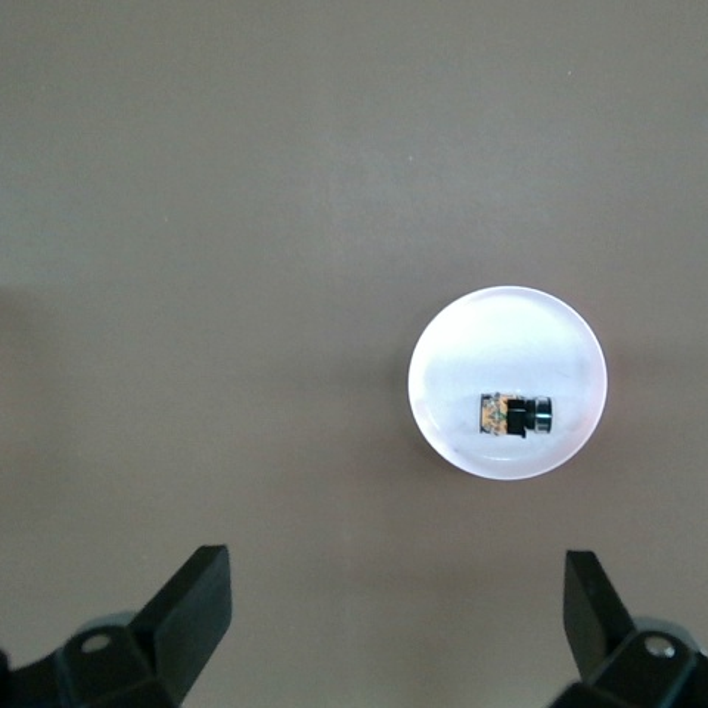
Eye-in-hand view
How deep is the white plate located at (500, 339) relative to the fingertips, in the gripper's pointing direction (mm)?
383 mm
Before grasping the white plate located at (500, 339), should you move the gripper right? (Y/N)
Y
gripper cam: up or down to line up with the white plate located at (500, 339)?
up
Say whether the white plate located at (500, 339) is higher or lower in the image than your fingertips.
higher
